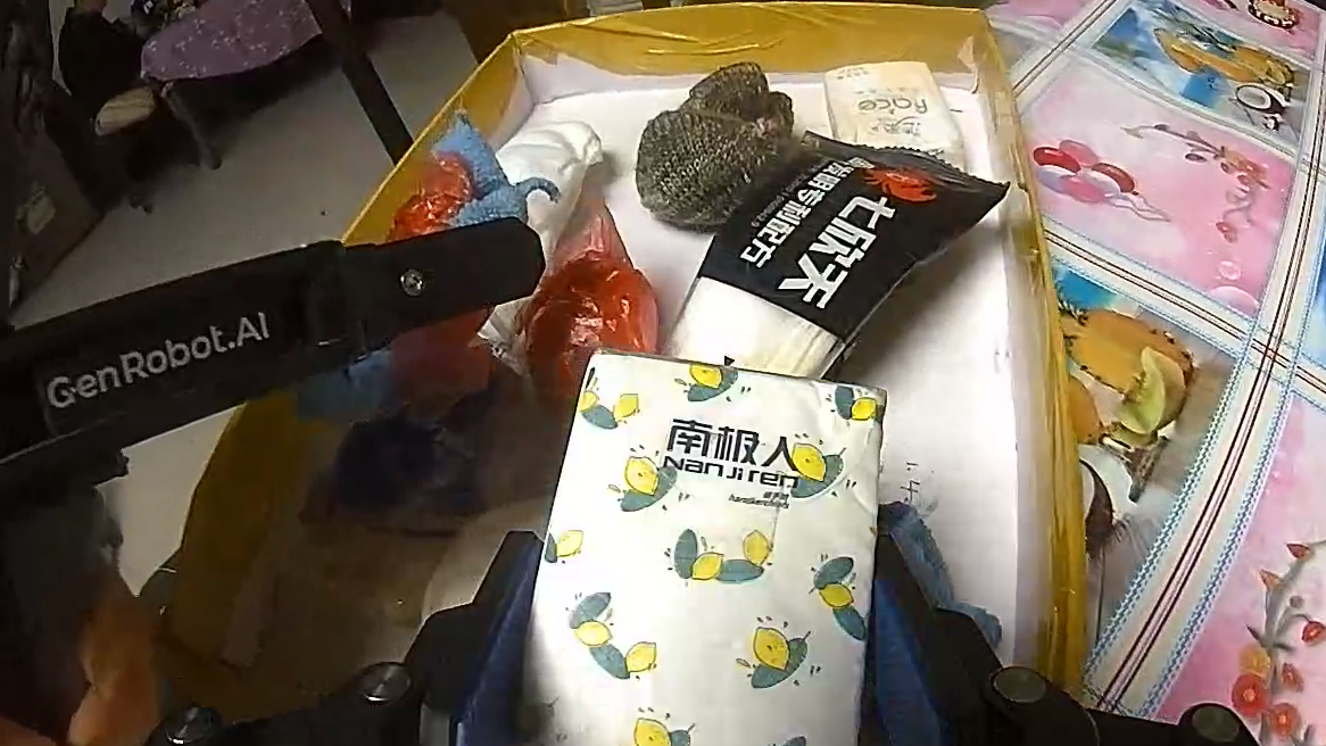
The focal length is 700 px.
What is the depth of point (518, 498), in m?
0.172
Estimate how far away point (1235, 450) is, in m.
0.165
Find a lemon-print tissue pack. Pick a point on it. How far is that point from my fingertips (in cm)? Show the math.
Where the fingertips would meet: pixel (701, 556), depth: about 12.9 cm
Lemon-print tissue pack: pixel (703, 587), depth: about 10.0 cm
Forward = object depth - fingertip depth = 10.0 - 12.9 = -2.9 cm
Right of the fingertips: about 0.0 cm
Down from the fingertips: about -0.3 cm
Distance = sqrt(forward^2 + right^2 + down^2) = sqrt((-2.9)^2 + 0.0^2 + (-0.3)^2) = 2.9 cm
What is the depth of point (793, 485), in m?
0.109
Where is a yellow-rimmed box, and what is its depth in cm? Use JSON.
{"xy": [286, 598], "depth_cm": 18.6}
